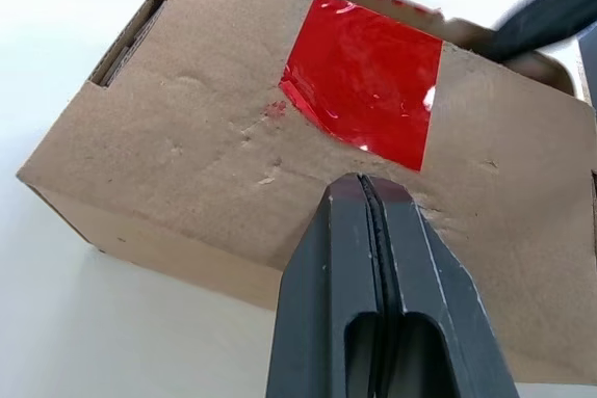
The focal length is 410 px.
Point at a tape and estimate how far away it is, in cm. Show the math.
Position in the image: (363, 82)
Opposite edges: (293, 49), (431, 107)
Span in the image = √((431 - 293)² + (107 - 49)²) = 150 px
Physical span ≈ 4.4 cm
Depth = focal length · physical span / span in the image = 410 · 4.4 / 150 = 12.0 cm
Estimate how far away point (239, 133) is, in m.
0.103
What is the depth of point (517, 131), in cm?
12.5
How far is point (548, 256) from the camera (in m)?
0.109
